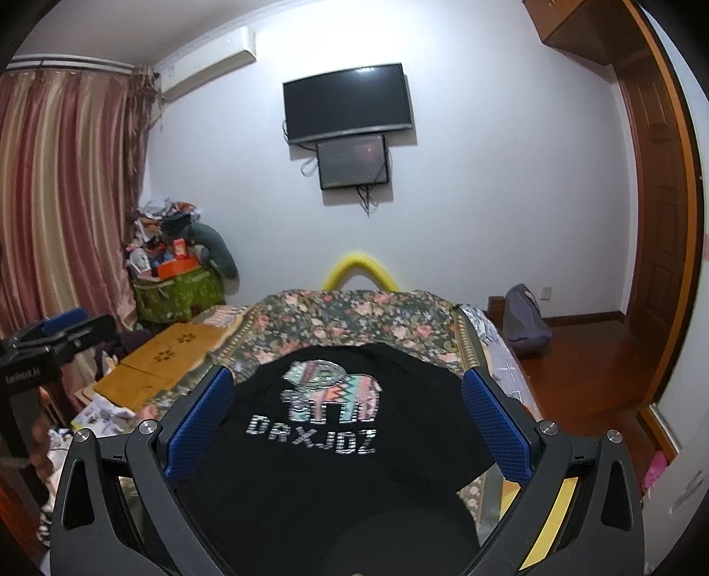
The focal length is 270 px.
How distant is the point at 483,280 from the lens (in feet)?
5.082

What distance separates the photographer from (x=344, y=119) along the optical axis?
4.301ft

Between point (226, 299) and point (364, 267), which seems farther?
point (226, 299)

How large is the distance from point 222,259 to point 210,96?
1254 millimetres

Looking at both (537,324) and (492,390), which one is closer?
(492,390)

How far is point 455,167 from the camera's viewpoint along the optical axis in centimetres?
135.5

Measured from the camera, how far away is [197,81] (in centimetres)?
135.8

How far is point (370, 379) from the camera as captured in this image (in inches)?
17.69

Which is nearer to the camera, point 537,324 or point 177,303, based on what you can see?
point 537,324

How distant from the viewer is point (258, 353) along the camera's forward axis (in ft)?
2.477

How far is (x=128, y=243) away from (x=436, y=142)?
2226 millimetres

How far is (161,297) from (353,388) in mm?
1616

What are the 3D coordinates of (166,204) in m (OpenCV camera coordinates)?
(-1.347, -0.677, 1.655)

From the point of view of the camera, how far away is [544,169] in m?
1.222

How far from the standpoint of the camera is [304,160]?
59.40 inches

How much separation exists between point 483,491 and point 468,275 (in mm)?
1473

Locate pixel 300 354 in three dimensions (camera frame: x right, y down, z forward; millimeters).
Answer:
(-97, 128, 564)

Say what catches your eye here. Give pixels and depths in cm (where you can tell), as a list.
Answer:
- door (656, 222)
- shirt (319, 479): 28.1 cm
